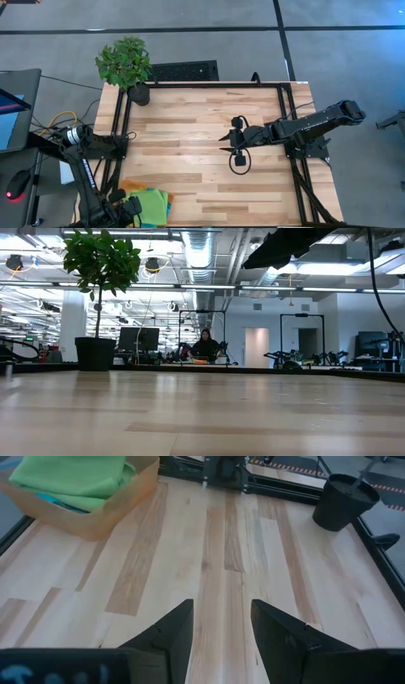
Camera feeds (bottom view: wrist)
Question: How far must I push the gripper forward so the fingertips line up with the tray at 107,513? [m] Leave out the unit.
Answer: 0.273

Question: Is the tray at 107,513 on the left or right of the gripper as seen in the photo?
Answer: left

